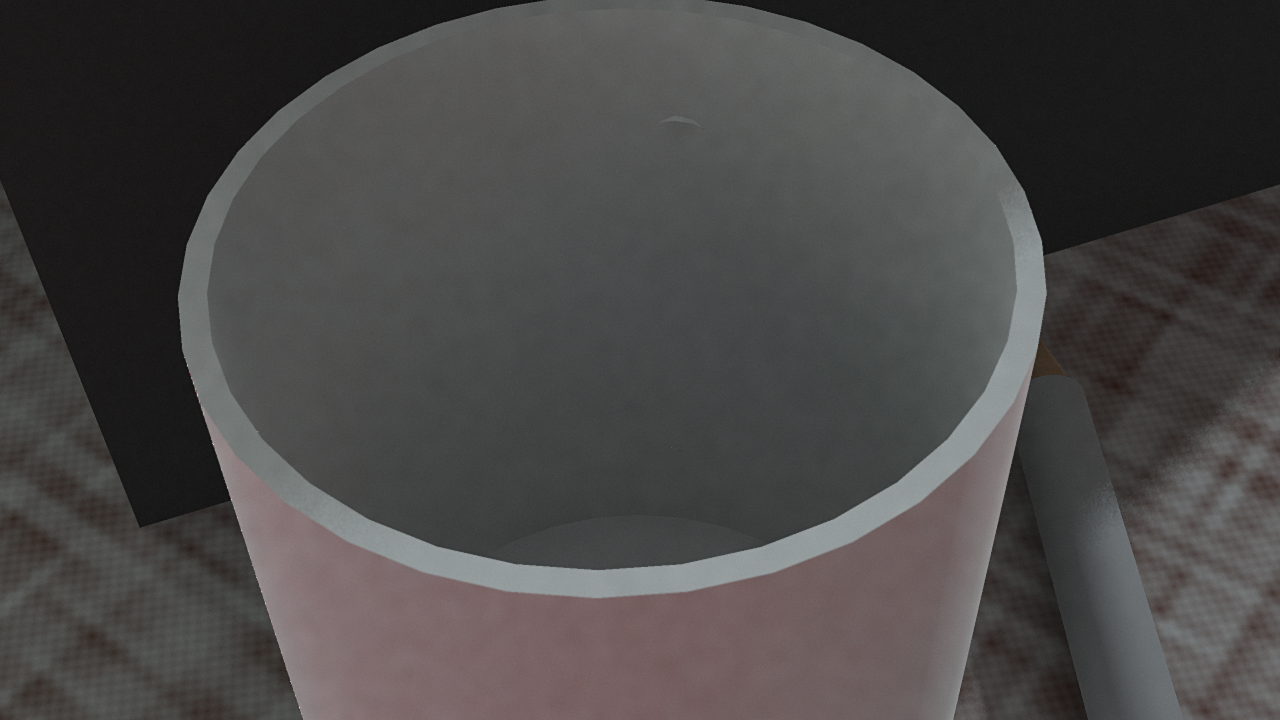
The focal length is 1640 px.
Input: How much distance lies between the mug @ 617,370 and the spot at 1129,630, point to point in centimetres? Format: JSON
Output: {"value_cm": 8.8}
Input: what is distance of the mug @ 617,370 to the camera
Give it in centimetres. Format: JSON
Output: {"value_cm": 25.4}
Input: Estimate the depth separation of the spot at 712,470 relative to the spot at 174,3. Give it in centimetres. Format: JSON
Output: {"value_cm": 4.9}
Input: Depth estimate for the spot at 809,309, please. Give it in centimetres. Format: JSON
Output: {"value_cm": 23.2}
Input: What's the as-the-crow-flies distance from the spot at 712,470 to the spot at 174,3 in centimetres? Format: JSON
Output: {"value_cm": 11.1}
Input: Based on this photo, what's the distance between the spot at 779,7 and the spot at 809,309 in centimetres? Format: JSON
Output: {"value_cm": 5.5}
Input: Give me the depth of the spot at 1136,435. Give it in centimetres. Format: JSON
Output: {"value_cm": 29.6}
Input: Find the depth of the spot at 1129,630. Give it in centimetres. Format: JSON
Output: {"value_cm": 25.2}
